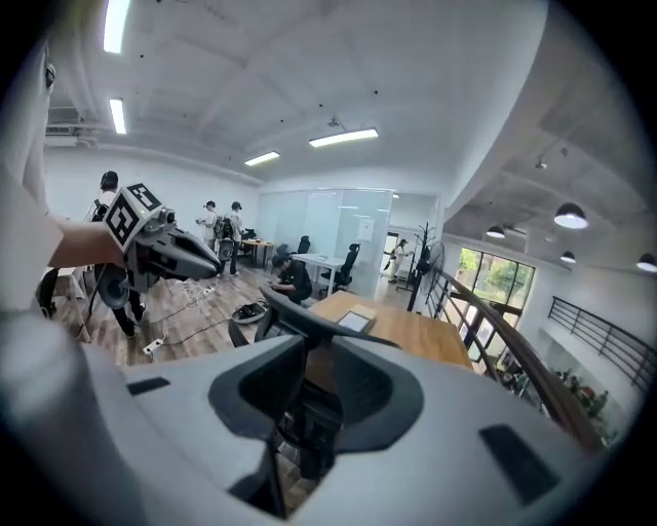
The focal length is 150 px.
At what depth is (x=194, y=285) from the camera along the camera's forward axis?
7.984 ft

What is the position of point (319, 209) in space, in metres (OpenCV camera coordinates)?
(-0.087, -1.295, 3.685)

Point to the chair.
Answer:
(297, 313)

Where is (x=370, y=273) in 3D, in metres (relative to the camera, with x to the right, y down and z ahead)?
(1.012, 0.262, 3.260)

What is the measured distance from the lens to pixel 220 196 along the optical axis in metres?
3.887

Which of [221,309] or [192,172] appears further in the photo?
[192,172]

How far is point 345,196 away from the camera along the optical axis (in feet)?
10.975

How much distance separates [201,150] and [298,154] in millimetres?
2678

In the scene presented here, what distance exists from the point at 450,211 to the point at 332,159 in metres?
2.861

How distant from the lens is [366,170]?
119.47 inches

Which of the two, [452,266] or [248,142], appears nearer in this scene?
[248,142]

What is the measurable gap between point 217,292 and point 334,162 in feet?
12.346

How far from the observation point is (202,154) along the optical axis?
3.011m

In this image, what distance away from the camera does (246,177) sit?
13.708 ft

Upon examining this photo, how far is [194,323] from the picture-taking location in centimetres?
152.3

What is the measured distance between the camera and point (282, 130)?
2.887m

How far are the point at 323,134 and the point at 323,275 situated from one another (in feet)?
10.185

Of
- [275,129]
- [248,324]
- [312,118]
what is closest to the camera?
[248,324]
